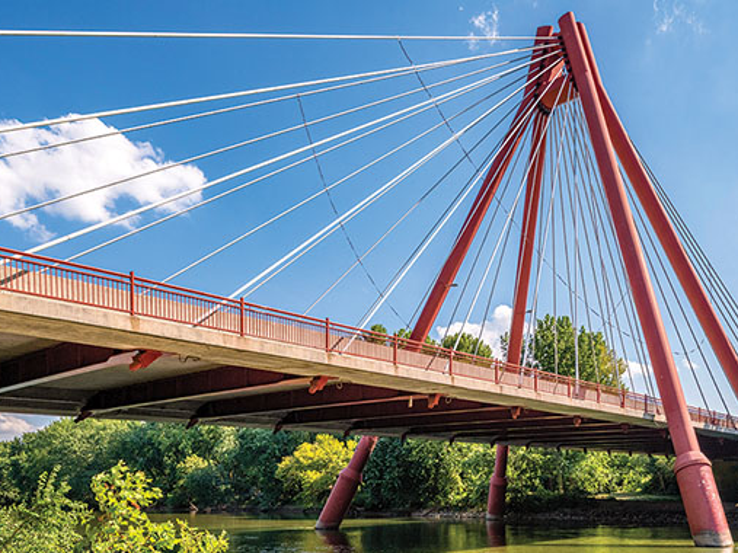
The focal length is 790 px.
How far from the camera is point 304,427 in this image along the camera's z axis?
34.4 m

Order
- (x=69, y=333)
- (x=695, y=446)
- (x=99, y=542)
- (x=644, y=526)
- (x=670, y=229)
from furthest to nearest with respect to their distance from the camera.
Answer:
(x=644, y=526) > (x=670, y=229) > (x=695, y=446) > (x=69, y=333) > (x=99, y=542)

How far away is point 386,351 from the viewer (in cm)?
2385

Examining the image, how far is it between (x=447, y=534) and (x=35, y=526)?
30812 mm

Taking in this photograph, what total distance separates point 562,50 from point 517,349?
15.5 metres

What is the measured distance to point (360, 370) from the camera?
22662 mm

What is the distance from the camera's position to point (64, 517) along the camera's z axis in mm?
16350

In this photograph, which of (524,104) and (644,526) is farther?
(644,526)

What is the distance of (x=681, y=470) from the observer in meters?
28.6

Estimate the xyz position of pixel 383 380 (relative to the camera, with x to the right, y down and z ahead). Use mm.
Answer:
(452, 3182, 24015)

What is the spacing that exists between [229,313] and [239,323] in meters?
0.37

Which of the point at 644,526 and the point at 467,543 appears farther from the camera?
the point at 644,526

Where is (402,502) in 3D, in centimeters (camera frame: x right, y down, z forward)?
(285, 1914, 6632)

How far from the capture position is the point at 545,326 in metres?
76.1

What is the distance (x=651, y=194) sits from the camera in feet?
120

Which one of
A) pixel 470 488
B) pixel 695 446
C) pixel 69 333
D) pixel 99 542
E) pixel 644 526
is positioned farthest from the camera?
pixel 470 488

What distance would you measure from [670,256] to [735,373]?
6.66m

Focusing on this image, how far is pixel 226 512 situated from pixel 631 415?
5293cm

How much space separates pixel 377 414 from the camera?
3166 centimetres

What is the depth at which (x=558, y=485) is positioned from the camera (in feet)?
200

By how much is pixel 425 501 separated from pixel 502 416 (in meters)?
34.5

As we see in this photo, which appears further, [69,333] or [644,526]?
[644,526]

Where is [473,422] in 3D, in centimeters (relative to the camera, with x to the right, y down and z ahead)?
(473, 660, 3522)
